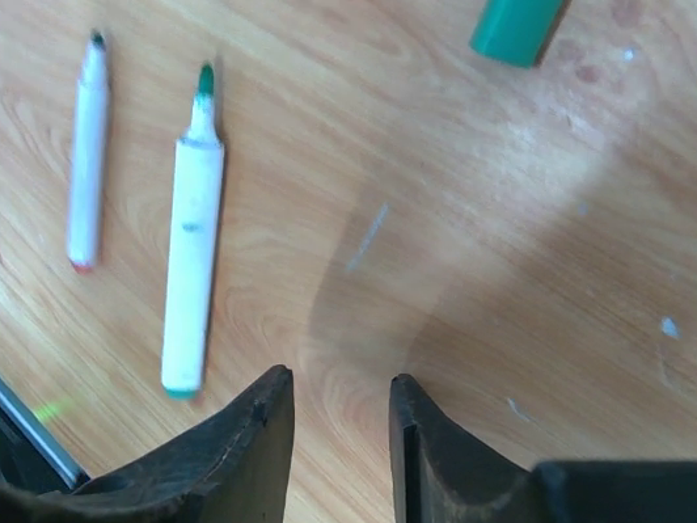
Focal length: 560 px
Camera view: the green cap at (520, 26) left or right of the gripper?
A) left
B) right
B
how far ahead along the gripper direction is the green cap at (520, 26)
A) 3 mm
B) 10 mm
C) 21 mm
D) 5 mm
C
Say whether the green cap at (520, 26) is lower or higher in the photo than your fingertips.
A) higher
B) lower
A
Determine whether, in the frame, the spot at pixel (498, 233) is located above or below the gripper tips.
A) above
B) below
A
